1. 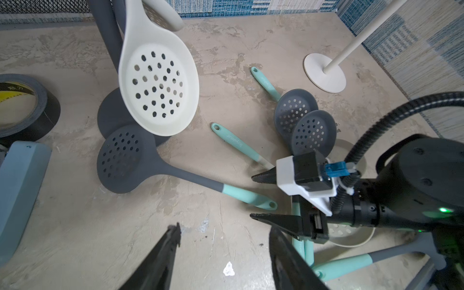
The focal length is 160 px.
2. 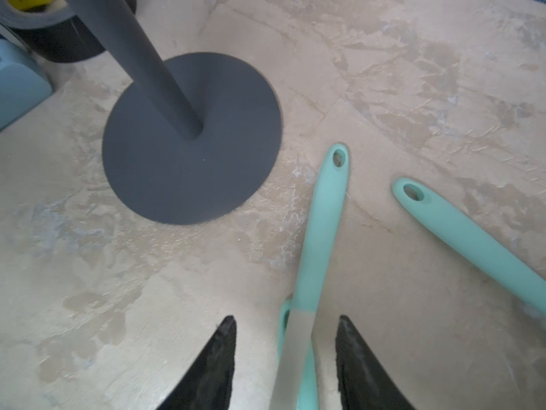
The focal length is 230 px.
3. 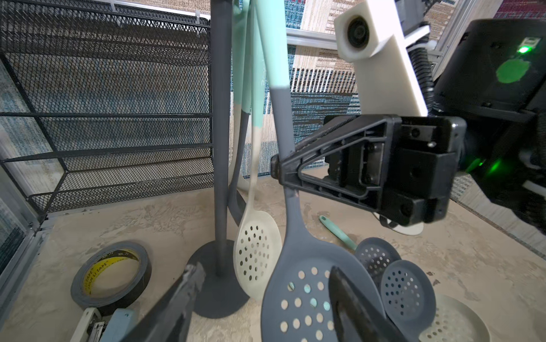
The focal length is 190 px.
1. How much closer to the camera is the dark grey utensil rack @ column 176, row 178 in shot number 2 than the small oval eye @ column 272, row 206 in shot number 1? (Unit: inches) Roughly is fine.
5 in
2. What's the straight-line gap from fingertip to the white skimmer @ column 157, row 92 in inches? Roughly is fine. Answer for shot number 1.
6 in
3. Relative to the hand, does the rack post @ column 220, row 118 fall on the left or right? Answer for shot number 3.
left
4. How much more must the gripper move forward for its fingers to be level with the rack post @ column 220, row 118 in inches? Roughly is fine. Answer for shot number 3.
6 in
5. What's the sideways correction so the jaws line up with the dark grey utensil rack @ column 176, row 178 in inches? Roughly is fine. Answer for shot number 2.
3 in left
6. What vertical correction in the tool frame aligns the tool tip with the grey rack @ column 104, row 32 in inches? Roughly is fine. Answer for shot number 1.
4 in up
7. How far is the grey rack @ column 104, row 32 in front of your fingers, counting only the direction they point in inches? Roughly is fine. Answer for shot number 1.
5 in
